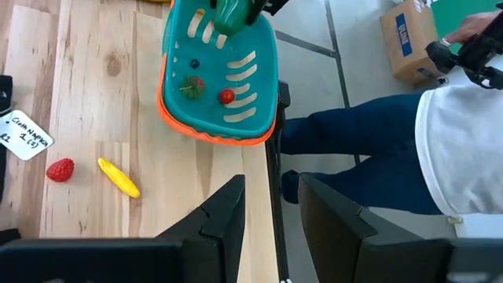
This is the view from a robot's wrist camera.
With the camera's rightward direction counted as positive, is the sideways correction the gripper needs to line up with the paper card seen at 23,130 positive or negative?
negative
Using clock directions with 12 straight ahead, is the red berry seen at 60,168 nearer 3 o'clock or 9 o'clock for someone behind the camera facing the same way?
9 o'clock
